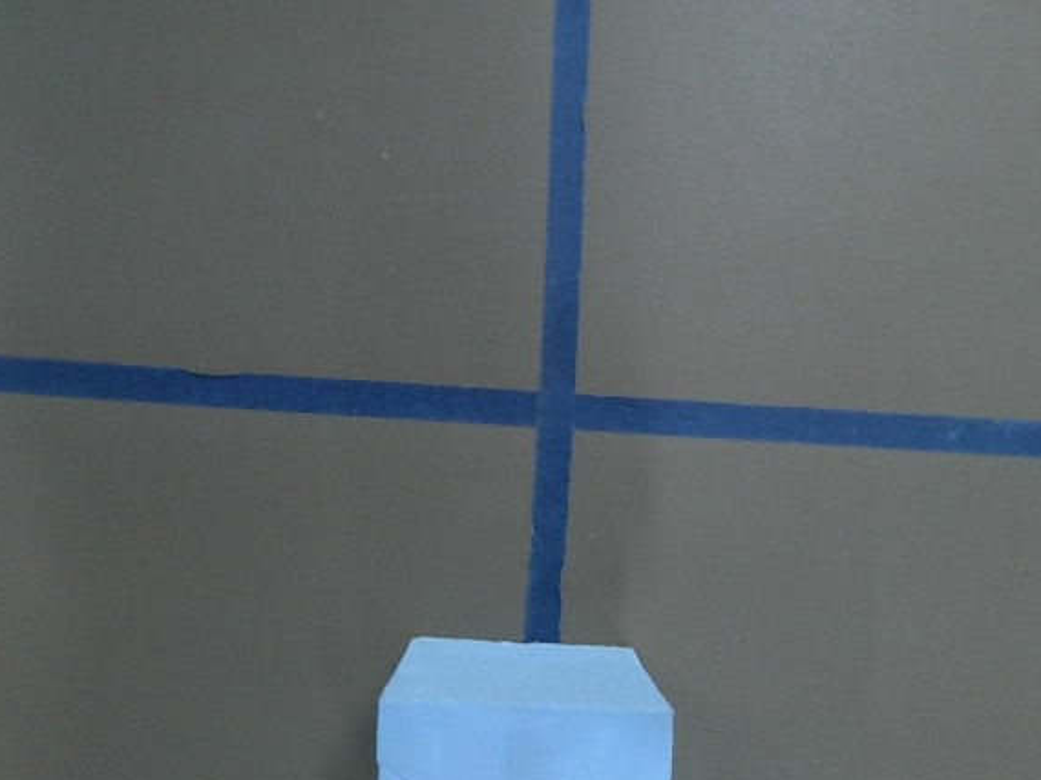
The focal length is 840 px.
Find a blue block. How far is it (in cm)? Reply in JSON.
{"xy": [526, 753], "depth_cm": 16.8}
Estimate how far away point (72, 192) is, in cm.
23.4
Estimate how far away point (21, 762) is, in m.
0.228
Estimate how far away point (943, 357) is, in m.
0.233
